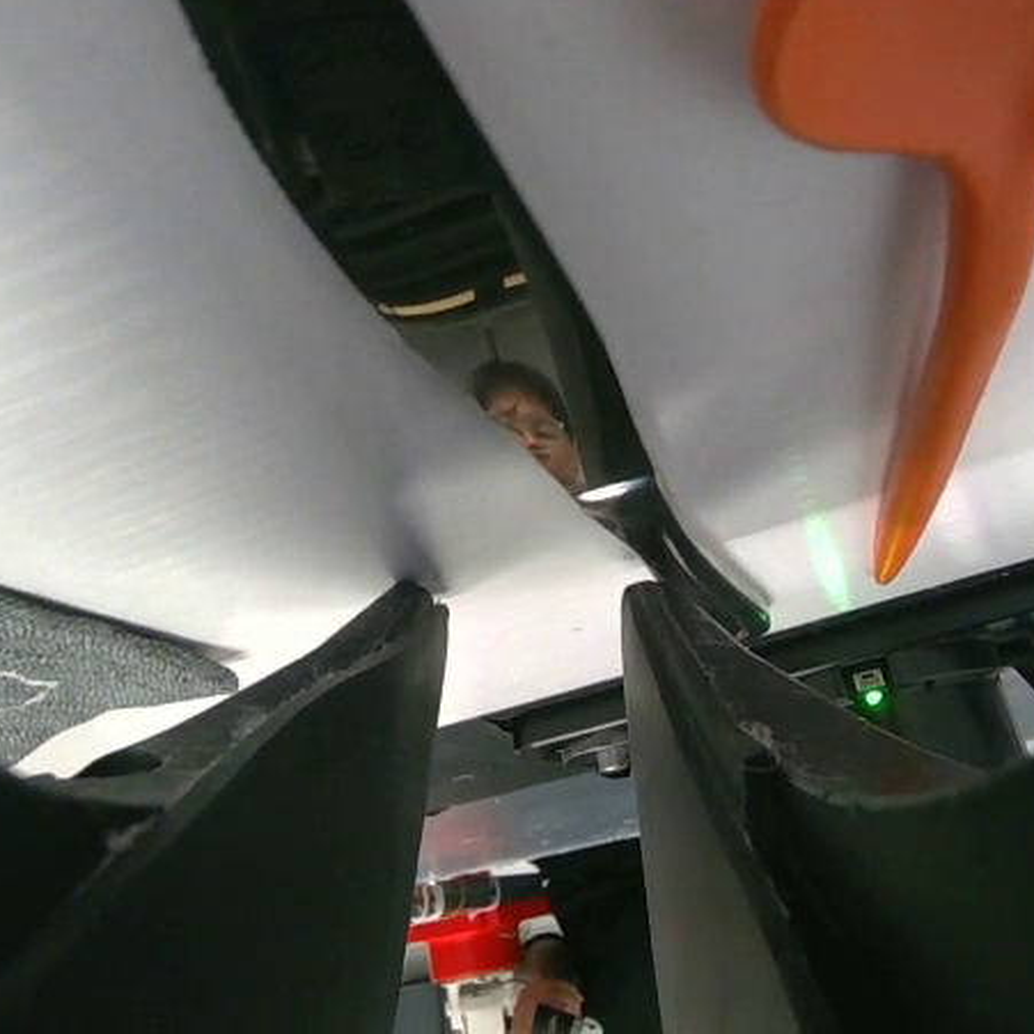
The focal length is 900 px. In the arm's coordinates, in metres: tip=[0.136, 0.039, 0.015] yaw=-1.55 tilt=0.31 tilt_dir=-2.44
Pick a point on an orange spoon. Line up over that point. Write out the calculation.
Orange spoon: pixel (959, 49)
Where the gripper would land: (525, 573)
Offset right in the picture ≈ 0.030 m
Offset up in the picture ≈ 0.100 m
Picture right, in the arm's axes = (cos(yaw), sin(yaw)) = (cos(-1.55), sin(-1.55)) = (0.021, -1.000)
Picture up, in the arm's axes = (-sin(yaw), cos(yaw)) = (1.000, 0.021)
Move = offset right × picture right + offset up × picture up = 0.030 × (0.021, -1.000) + 0.100 × (1.000, 0.021) = (0.101, -0.028) m
New position = tip + move = (0.136, 0.039) + (0.101, -0.028) = (0.237, 0.011) m
Length of the move = √(0.101² + (-0.028)²) = 0.105 m
Lined up already (within 0.02 m)? 0.105 ≥ 0.02, so no
